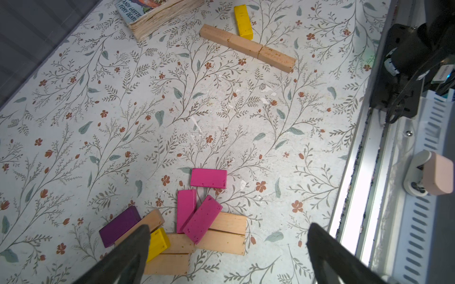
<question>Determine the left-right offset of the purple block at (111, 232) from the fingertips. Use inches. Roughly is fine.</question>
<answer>Left 7 inches</answer>
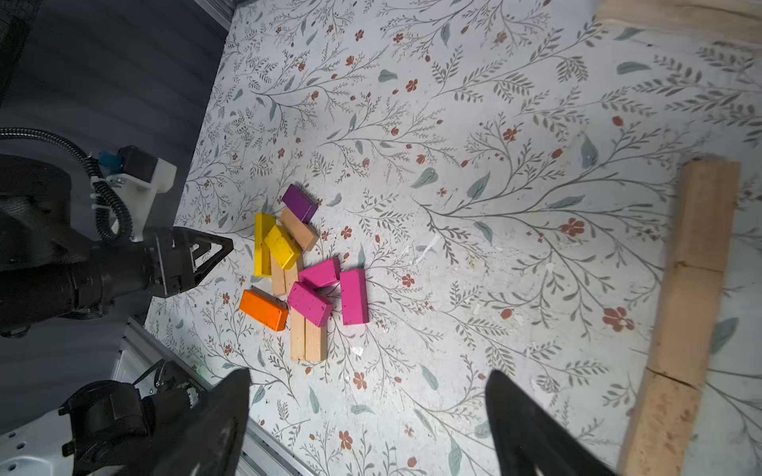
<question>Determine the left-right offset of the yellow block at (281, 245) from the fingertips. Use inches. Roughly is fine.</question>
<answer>Left 5 inches</answer>
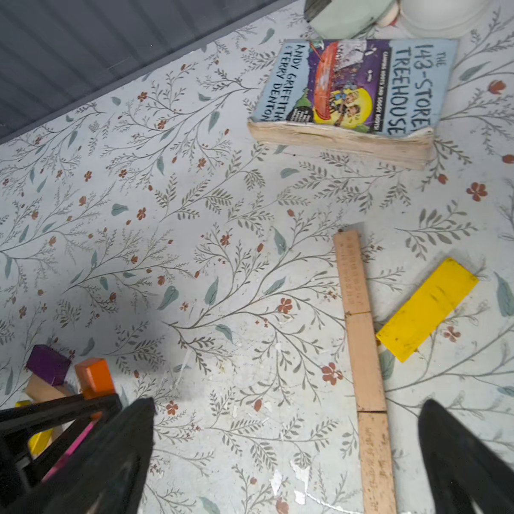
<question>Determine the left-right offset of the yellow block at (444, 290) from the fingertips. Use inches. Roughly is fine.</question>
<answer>Right 5 inches</answer>
